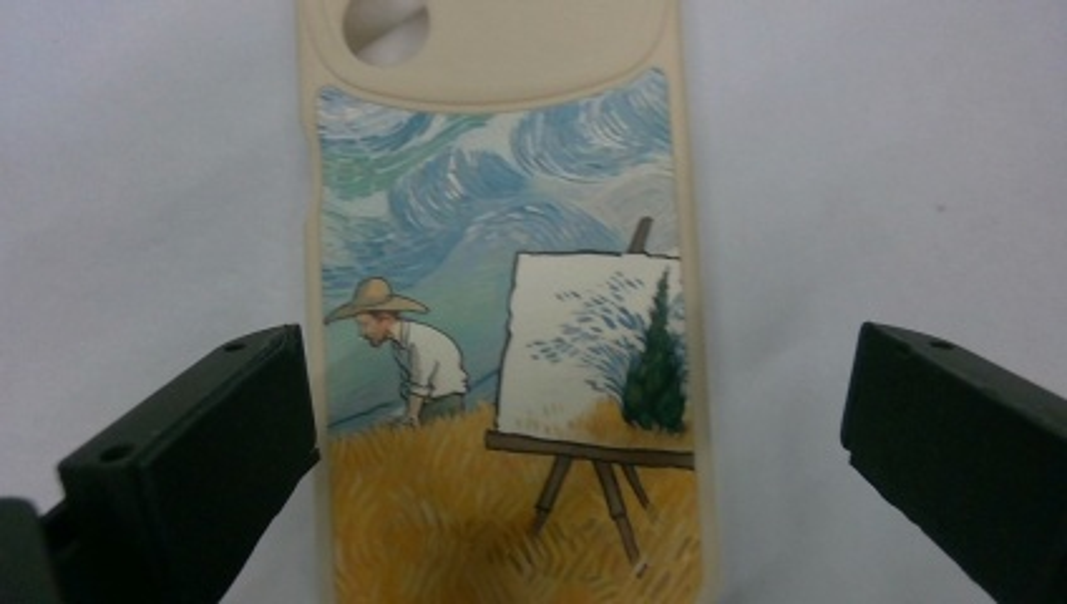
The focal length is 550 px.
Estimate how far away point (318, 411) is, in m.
0.113
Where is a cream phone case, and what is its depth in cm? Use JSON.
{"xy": [504, 346], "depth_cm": 11.4}
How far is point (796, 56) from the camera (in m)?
0.128
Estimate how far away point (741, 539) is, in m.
0.122
